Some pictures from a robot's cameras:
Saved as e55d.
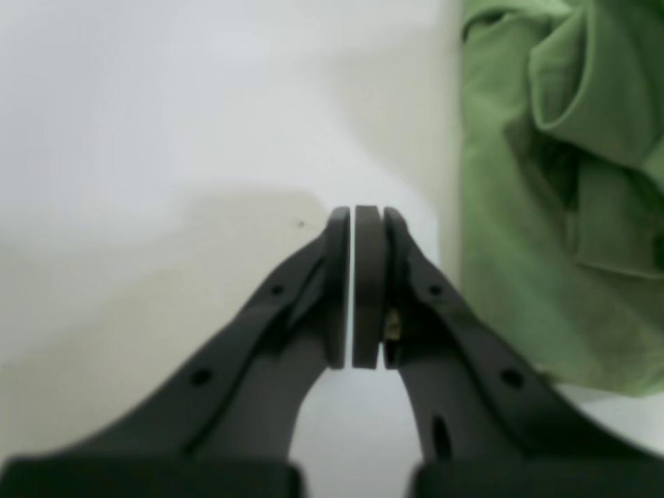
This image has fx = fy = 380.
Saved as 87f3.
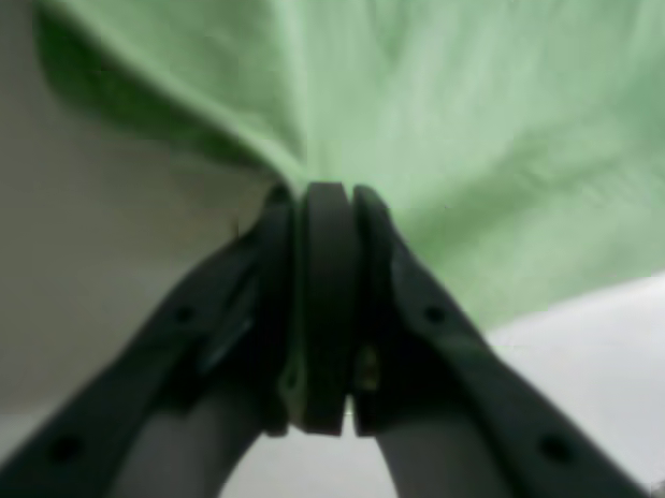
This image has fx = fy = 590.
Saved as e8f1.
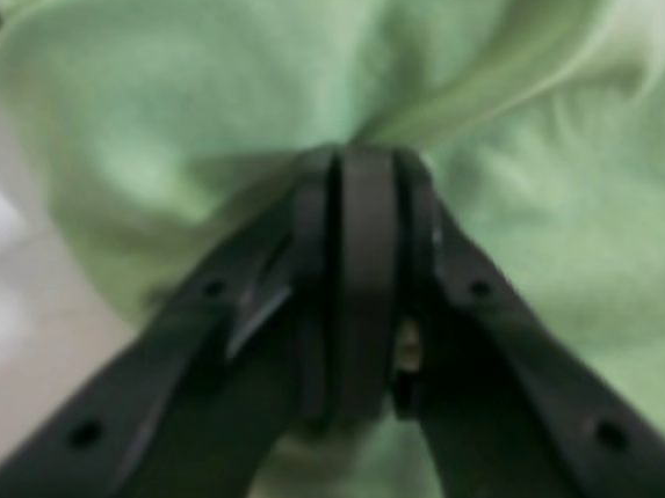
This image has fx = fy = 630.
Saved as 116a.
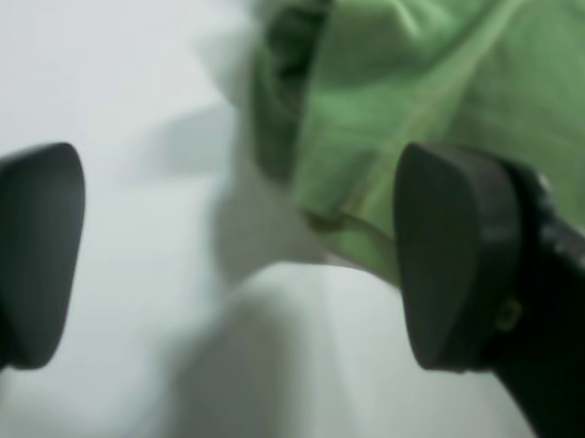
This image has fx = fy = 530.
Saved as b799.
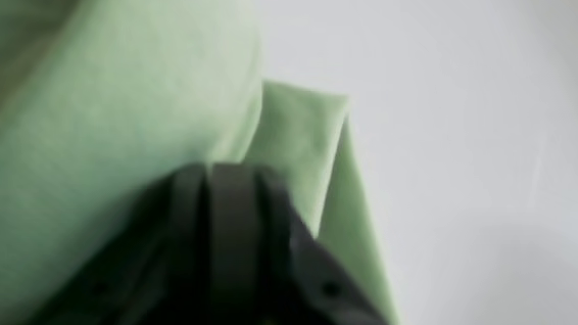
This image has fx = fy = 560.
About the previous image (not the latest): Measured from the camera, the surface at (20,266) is 79 mm away.
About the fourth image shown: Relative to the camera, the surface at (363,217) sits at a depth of 138 mm.
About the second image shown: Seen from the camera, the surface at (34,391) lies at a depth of 198 mm.
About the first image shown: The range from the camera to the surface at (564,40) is 137 mm.
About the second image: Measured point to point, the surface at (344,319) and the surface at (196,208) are 135 mm apart.
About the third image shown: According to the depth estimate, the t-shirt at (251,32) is 107 mm from the camera.
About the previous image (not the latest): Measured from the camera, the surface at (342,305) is 135 mm away.
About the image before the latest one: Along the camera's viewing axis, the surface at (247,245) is 131 mm out.
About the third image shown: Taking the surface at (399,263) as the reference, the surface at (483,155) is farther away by 33 mm.
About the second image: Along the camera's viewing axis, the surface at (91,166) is 214 mm out.
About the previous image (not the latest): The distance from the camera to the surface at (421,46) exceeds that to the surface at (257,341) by 30 mm.
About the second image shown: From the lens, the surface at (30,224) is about 203 mm away.
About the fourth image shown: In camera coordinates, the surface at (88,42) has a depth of 130 mm.
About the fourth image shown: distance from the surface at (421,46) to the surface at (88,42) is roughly 93 mm
